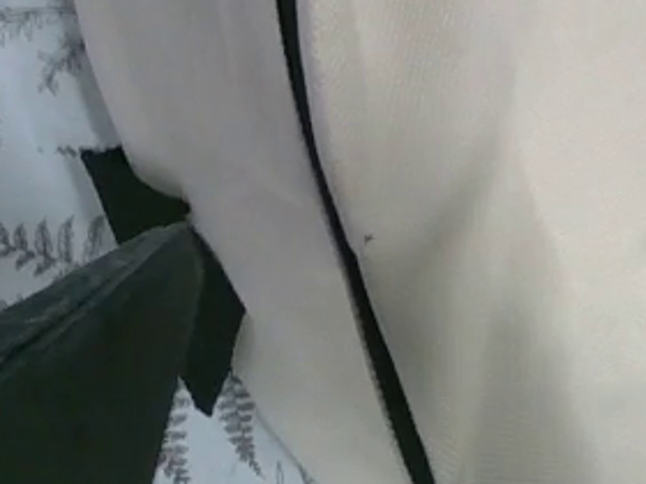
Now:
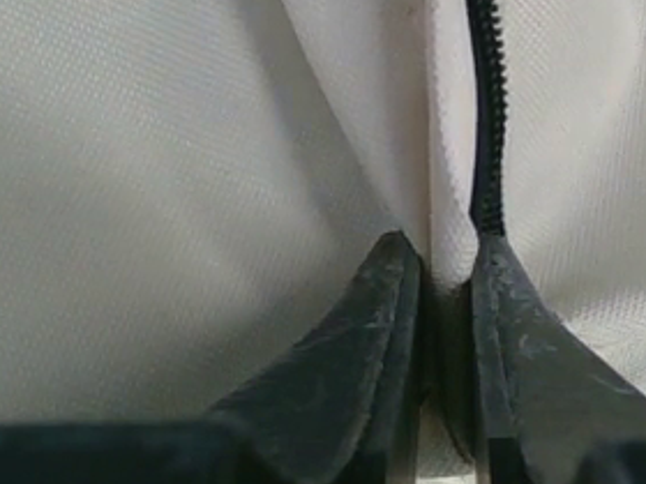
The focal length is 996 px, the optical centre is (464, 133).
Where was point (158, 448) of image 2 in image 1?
on the gripper
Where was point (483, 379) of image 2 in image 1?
on the gripper
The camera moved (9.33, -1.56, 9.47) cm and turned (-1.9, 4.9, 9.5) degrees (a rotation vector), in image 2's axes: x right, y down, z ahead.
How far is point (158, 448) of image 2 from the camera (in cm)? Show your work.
Same point in image 1: it moves with the camera, so can't triangulate
Estimated depth: about 3.4 cm
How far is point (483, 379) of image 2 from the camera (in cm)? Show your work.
Same point in image 1: it moves with the camera, so can't triangulate
Estimated depth: about 9.1 cm
